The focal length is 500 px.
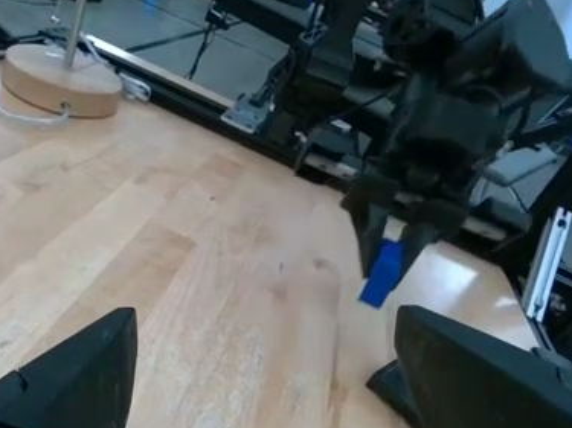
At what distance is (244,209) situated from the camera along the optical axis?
537mm

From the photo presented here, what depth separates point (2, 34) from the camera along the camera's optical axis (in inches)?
23.61

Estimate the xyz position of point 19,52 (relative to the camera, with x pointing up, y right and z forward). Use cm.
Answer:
(19.1, -31.4, 55.1)

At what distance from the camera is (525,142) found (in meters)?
0.649

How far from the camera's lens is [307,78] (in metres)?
0.657

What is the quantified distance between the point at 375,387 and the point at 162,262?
19.1 centimetres

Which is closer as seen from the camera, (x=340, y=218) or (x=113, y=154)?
(x=113, y=154)

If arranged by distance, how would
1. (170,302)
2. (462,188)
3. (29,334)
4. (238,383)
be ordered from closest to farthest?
(29,334) → (238,383) → (170,302) → (462,188)

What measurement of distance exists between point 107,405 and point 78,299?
0.864 ft

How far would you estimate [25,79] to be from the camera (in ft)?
1.701

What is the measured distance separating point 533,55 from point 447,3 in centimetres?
11.6

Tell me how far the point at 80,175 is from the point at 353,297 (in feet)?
0.933

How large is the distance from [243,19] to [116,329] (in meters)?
1.183

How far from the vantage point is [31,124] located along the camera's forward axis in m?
0.491

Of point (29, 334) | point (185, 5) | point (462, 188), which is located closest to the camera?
point (29, 334)

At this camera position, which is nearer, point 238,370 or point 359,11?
point 238,370

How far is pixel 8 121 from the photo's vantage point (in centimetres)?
47.6

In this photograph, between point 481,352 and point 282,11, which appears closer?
point 481,352

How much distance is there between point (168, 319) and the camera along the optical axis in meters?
0.343

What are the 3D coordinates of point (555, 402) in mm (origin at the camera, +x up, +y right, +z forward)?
(-25, 35, 68)

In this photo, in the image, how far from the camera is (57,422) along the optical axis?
62 millimetres

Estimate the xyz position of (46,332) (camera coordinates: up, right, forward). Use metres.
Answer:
(-0.073, -0.147, 0.284)

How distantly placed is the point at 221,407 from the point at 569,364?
1.391 ft
